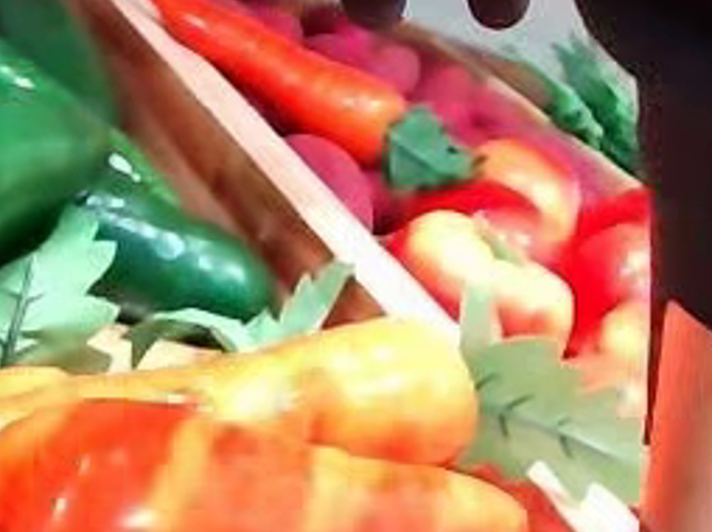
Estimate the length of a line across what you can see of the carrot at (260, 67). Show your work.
True size ~ 13.2 cm
Opposite edges: (162, 19), (388, 131)
Apparent size = sqrt((388 - 162)**2 + (131 - 19)**2) = 252 px
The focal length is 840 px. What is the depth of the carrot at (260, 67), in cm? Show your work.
Distance = focal length * true size / apparent size = 840 * 13.2 / 252 = 44.0 cm
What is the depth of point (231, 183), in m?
0.328
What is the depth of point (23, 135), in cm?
21.8
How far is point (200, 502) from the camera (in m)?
0.125
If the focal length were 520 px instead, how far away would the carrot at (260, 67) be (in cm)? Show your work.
Distance = focal length * true size / apparent size = 520 * 13.2 / 252 = 27.2 cm
